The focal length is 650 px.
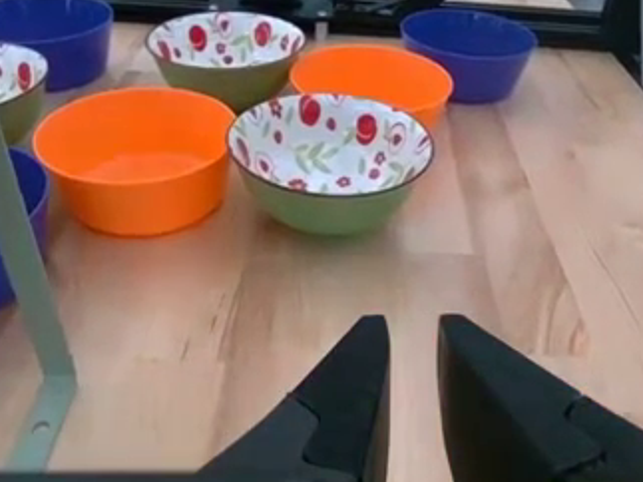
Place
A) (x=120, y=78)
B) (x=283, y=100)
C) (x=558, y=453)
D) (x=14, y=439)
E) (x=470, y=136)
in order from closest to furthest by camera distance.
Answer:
(x=558, y=453), (x=14, y=439), (x=283, y=100), (x=470, y=136), (x=120, y=78)

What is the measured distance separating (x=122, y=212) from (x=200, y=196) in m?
0.04

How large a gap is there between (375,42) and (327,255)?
0.35 m

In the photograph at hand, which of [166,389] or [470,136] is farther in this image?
[470,136]

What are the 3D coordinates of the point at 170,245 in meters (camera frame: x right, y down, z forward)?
(-0.088, 0.003, 0.383)

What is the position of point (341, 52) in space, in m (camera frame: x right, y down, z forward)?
(0.016, -0.149, 0.510)

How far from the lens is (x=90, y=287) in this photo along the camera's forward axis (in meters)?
0.35

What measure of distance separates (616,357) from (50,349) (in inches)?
10.73

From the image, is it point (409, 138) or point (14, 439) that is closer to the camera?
point (14, 439)

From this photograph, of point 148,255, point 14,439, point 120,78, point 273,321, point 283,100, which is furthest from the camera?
point 120,78

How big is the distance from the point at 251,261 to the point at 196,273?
0.03 meters

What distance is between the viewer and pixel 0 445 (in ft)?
0.90

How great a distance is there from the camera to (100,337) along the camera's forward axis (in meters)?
0.32

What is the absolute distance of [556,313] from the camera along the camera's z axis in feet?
1.14

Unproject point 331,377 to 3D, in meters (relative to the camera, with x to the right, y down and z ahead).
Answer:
(0.001, 0.017, 0.080)

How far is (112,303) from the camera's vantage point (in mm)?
343

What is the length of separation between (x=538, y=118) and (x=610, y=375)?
0.929 feet

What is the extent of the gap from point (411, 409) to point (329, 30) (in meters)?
0.48

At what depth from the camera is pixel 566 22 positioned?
68.5 cm

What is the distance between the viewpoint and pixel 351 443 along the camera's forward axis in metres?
0.06

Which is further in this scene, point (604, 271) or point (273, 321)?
point (604, 271)

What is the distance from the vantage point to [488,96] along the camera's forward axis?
549mm

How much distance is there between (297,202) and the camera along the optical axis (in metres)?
0.35
